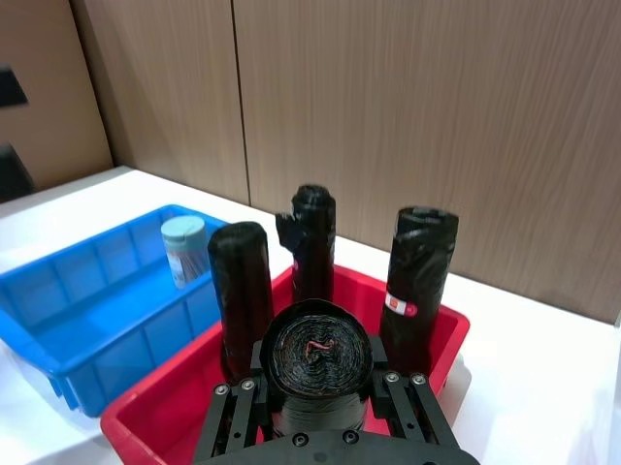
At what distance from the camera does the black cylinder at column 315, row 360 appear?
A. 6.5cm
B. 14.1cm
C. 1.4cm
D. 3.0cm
B
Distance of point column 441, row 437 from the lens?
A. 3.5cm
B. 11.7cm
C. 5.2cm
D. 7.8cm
B
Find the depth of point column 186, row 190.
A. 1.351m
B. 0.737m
B
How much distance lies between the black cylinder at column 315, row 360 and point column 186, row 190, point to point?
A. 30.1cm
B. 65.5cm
B
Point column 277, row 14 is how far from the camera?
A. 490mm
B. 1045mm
A
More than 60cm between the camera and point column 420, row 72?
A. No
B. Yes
A
